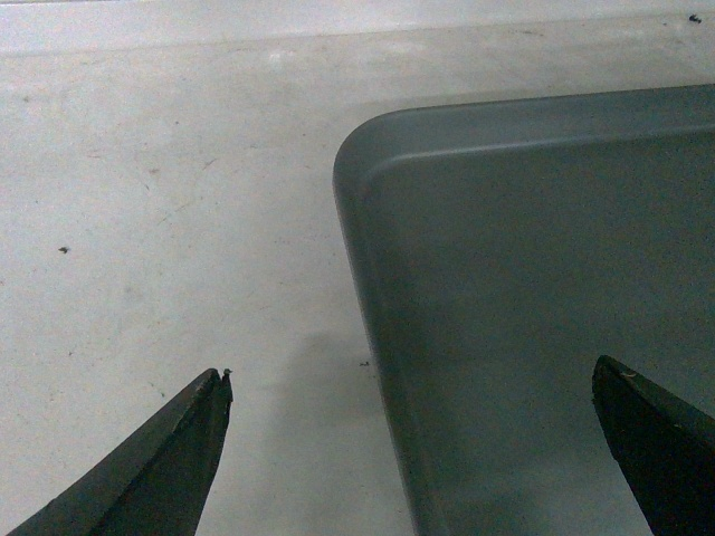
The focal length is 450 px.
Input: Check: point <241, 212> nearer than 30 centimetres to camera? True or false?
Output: true
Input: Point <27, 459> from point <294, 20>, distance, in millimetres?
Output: 207
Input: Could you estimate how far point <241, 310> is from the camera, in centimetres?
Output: 13.8
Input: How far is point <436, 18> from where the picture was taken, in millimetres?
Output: 235
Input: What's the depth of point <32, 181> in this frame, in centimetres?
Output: 16.1
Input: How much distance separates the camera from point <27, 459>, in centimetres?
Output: 11.0
